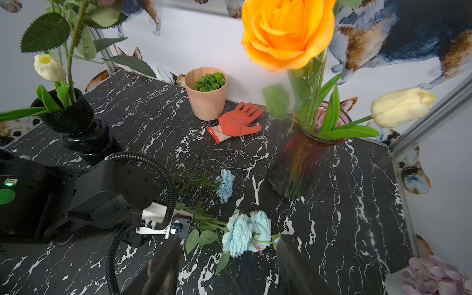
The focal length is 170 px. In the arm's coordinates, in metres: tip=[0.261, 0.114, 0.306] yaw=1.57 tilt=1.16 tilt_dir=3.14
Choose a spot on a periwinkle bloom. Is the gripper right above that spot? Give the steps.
Periwinkle bloom: pixel (226, 185)
Going straight down, the gripper lands at: (229, 281)
Offset right in the picture ≈ -0.009 m
Offset up in the picture ≈ 0.167 m
Picture right, in the arm's axes = (cos(yaw), sin(yaw)) = (cos(1.57), sin(1.57)) = (0.001, 1.000)
Picture up, in the arm's axes = (-sin(yaw), cos(yaw)) = (-1.000, 0.001)
Move = offset right × picture right + offset up × picture up = -0.009 × (0.001, 1.000) + 0.167 × (-1.000, 0.001) = (-0.167, -0.009) m
Goal = tip + move = (0.261, 0.114) + (-0.167, -0.009) = (0.094, 0.105) m
Distance to move = √((-0.167)² + (-0.009)²) = 0.167 m
Lined up (within 0.02 m)? 0.167 ≥ 0.02, so no
